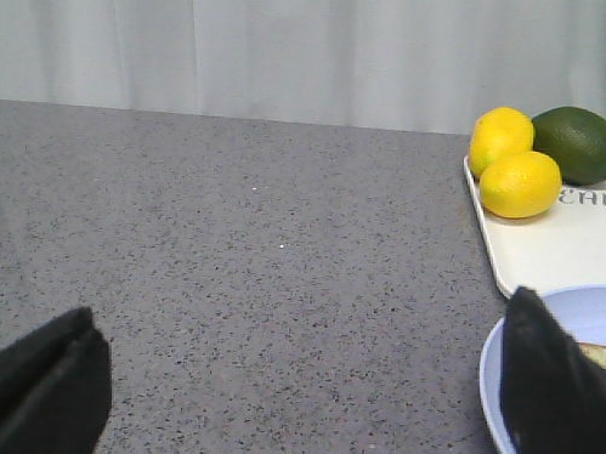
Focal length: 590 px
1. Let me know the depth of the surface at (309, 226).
0.501 m
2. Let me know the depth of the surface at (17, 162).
0.595 m
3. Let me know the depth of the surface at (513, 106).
0.677 m
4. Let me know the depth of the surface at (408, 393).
0.340 m
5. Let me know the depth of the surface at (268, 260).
0.455 m
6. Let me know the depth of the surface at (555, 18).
0.627 m
